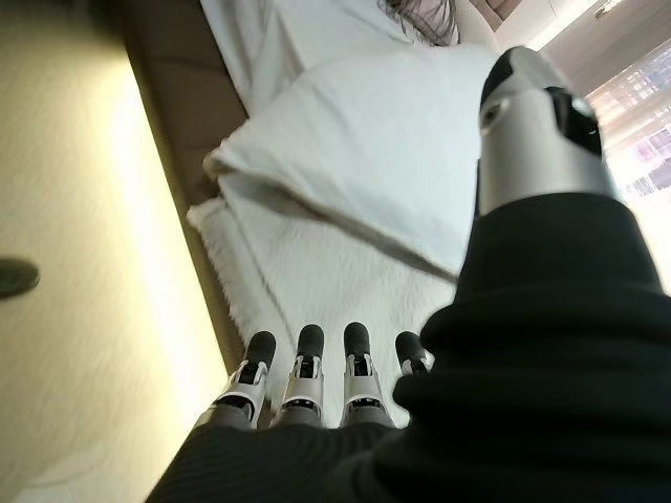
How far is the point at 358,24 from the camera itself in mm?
803

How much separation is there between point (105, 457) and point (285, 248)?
42.4 centimetres

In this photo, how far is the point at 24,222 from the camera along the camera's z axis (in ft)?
1.804

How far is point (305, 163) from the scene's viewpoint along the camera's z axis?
1.412 ft

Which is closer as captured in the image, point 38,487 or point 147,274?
point 38,487

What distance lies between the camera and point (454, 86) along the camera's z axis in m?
0.612

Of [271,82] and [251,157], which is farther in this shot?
[271,82]

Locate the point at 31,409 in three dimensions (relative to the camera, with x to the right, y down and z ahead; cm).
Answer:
(-42.6, 21.9, 46.2)

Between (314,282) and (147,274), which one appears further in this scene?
(147,274)

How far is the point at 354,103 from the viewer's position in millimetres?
467

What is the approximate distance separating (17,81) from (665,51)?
2.764 m

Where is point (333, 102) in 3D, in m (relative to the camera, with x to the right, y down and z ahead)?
(0.007, -0.220, 0.458)

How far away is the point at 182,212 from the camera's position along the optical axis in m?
0.532

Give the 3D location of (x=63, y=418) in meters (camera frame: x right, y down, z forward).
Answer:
(-0.396, 0.242, 0.481)

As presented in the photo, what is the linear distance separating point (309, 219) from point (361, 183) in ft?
0.299

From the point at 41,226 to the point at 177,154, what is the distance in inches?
10.76

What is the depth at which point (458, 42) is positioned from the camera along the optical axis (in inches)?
52.76

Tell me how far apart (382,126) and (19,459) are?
0.688 metres

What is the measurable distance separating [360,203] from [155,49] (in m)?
0.515

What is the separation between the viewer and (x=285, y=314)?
1.425 feet

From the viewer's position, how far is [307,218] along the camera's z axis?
1.530 ft
